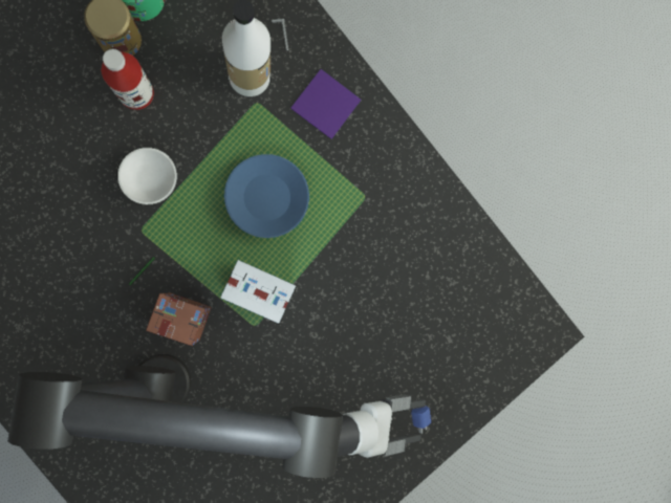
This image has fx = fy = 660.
depth from camera for the bowl at (147, 176)
(in metres)
=> 1.22 meters
How far from the tile at (325, 104) is the spot at (388, 270)? (in metres)
=> 0.34 meters
How far back from the lens is the spot at (563, 429)? (in metres)
=> 2.02 meters
Say the depth of the tile at (325, 104). (in metres)
=> 1.26 meters
Compute the norm of the vector from the spot at (563, 429) to the bottle at (246, 50). (in metres)
=> 1.56 meters
How far from the camera would you say the bottle at (246, 50) is? (in metres)
=> 1.04 meters
Is the camera more than 0.4 meters away from the spot at (202, 410)? (Y/N)
=> Y
Less than 2.3 meters from the camera: is that where the plug at (420, 417) is? (Y/N)
=> Y
